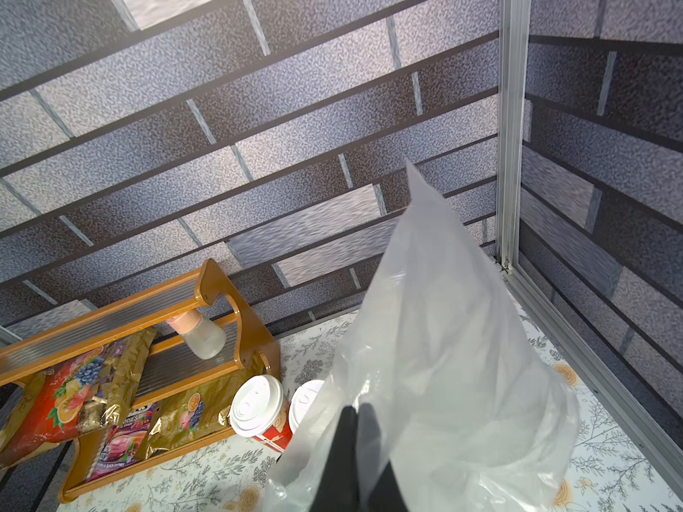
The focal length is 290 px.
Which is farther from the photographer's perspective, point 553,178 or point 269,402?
point 553,178

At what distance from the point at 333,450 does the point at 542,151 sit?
0.60 metres

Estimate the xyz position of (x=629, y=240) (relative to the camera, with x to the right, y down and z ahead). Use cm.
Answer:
(40.5, -2.1, 38.4)

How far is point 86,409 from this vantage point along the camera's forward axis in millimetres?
547

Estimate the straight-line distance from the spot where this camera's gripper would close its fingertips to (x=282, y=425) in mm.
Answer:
449

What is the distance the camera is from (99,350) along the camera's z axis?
0.64 meters

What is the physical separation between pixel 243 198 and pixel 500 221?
0.60 m

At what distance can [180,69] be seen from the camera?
453 millimetres

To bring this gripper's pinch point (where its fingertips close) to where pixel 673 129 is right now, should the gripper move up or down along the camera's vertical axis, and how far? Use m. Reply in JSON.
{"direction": "up", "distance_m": 0.176}

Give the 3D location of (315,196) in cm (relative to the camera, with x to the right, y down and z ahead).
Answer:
(-5.5, -11.9, 62.6)

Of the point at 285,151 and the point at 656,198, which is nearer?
the point at 656,198

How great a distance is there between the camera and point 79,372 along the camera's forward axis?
23.67 inches

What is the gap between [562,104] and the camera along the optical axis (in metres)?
0.42

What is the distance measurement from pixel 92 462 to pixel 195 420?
0.28 m

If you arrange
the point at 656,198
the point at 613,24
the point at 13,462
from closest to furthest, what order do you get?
the point at 613,24
the point at 656,198
the point at 13,462

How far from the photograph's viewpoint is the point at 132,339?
654mm

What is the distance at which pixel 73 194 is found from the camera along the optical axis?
541mm

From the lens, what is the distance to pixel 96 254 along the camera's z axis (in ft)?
2.04

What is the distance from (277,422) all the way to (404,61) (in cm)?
60.6

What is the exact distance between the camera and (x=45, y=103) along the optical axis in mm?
455

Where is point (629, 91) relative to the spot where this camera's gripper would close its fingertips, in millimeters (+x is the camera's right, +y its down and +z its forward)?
(328, -228, 223)

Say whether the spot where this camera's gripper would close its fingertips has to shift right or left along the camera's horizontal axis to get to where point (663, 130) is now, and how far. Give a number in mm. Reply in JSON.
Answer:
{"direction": "right", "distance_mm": 345}

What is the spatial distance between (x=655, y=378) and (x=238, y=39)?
0.80m

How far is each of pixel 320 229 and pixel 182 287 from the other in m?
0.30

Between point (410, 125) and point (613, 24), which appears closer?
point (613, 24)

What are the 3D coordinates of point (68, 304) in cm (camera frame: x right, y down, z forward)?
(-62.1, 10.2, 67.9)

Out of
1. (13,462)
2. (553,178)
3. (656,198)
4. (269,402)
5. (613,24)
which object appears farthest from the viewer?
(13,462)
